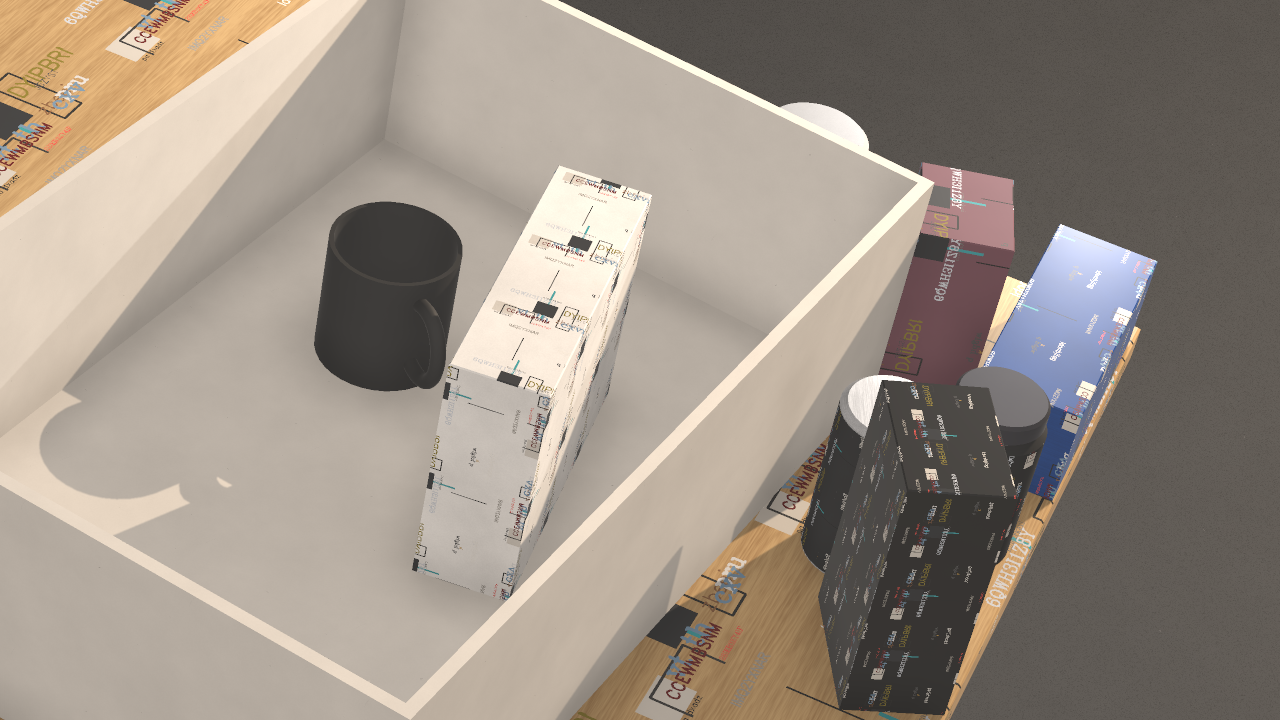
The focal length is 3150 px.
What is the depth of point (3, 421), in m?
1.90
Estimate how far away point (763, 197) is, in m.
2.06
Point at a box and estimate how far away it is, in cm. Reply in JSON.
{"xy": [915, 547], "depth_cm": 177.8}
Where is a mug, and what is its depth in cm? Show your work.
Pixel: (386, 315)
Endpoints: (375, 389), (401, 203)
Size in the image = √((401 − 375)² + (389 − 203)²) = 188 px
Actual size ≈ 12.1 cm
Distance from the camera = focal length × actual size ÷ size in the image = 3150 × 12.1 ÷ 188 = 202.7 cm
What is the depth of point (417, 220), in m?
2.02
